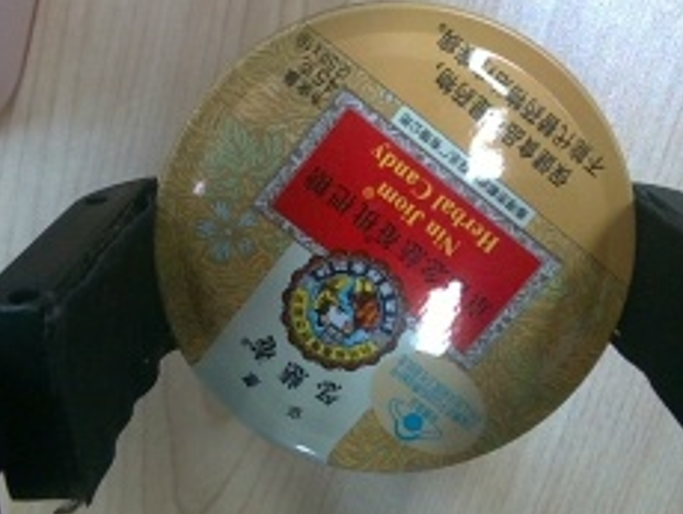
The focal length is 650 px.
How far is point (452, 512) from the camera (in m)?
0.15
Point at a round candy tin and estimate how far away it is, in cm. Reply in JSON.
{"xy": [396, 224], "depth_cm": 8.8}
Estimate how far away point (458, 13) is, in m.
0.08
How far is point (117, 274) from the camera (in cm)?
8.1
